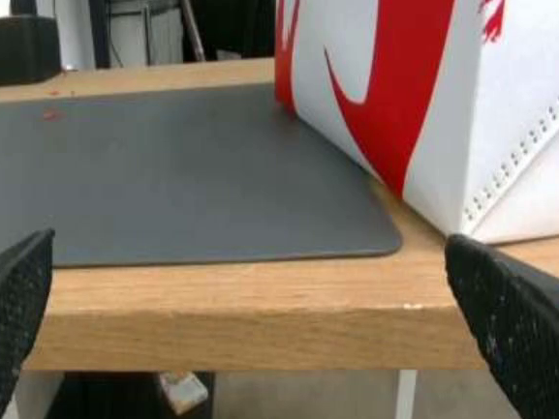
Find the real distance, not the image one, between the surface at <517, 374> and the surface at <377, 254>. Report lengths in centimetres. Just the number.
11.3
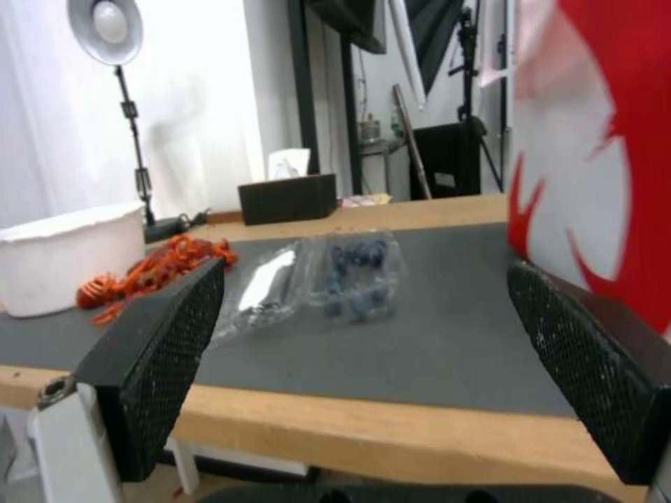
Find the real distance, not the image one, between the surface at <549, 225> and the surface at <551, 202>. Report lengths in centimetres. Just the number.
1.9
